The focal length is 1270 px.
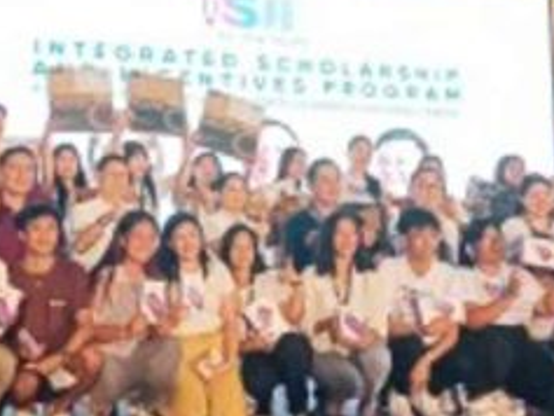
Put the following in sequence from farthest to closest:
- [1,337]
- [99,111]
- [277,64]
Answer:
[277,64]
[99,111]
[1,337]

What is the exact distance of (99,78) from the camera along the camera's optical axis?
3.93 meters

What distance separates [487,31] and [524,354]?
106 inches

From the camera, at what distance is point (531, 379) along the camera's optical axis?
13.0 feet

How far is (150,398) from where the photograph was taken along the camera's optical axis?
3566 millimetres

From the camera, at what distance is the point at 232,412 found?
366 cm

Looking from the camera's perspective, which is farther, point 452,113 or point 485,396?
point 452,113

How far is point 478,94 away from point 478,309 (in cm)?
238

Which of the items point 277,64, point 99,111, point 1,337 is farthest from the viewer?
point 277,64

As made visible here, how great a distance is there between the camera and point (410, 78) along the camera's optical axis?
5.96 metres

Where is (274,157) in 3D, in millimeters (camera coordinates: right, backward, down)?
(-12, -5546, -220)

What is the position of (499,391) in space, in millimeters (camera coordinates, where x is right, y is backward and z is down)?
(665, -3947, 548)

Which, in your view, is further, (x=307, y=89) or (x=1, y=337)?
(x=307, y=89)

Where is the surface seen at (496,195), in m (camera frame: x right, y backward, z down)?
(0.81, -4.80, -0.05)

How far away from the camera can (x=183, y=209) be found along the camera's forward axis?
14.1 feet

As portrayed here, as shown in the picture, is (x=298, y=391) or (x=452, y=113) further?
(x=452, y=113)

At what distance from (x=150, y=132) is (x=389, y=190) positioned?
1.97 meters

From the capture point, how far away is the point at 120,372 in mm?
3514

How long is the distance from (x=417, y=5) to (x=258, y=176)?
132 cm

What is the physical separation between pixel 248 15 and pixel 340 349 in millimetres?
2299

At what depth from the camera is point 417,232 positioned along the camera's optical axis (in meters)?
3.92

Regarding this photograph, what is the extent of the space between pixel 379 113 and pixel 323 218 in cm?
179

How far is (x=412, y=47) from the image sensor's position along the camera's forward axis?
604 centimetres
